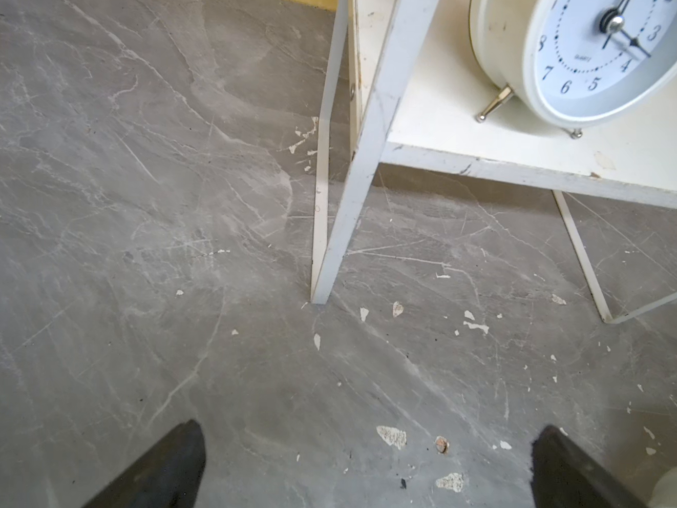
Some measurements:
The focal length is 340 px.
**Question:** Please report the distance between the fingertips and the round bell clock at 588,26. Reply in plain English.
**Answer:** 6.4 inches.

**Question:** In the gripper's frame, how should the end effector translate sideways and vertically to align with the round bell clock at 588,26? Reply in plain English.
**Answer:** Go 3.5 inches to the right and 3.9 inches up.

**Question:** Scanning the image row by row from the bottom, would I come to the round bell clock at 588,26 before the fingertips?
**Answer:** No.

